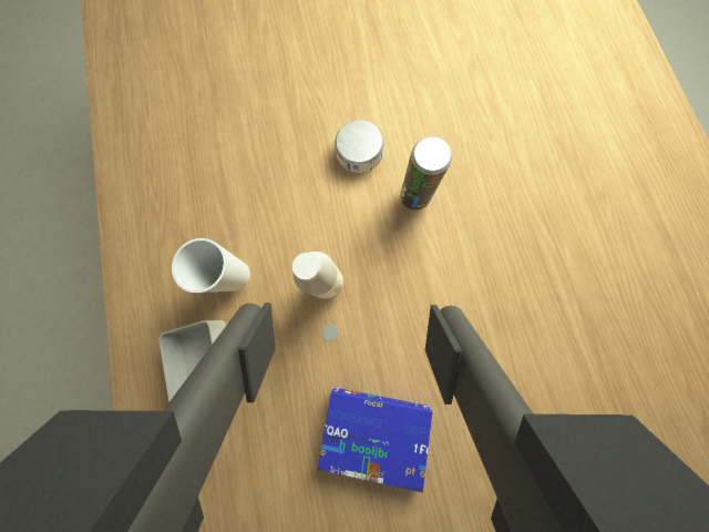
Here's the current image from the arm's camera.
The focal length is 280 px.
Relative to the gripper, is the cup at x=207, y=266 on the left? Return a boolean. True
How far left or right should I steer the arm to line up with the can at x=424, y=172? Right 93 mm
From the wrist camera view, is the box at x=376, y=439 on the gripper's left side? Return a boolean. False
